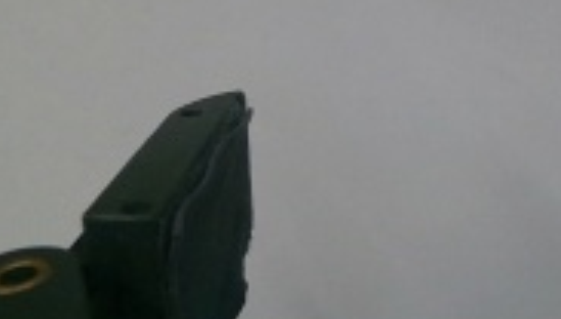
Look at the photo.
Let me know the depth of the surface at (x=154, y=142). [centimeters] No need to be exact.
It's about 9 centimeters away.
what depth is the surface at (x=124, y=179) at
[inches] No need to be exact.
3 inches or so.
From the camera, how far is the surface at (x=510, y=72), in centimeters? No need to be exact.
Looks like 21 centimeters.
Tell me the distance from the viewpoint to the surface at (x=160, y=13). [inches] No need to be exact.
Somewhere near 9 inches.
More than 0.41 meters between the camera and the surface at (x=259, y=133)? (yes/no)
No
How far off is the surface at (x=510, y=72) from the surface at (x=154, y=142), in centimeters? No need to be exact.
15 centimeters
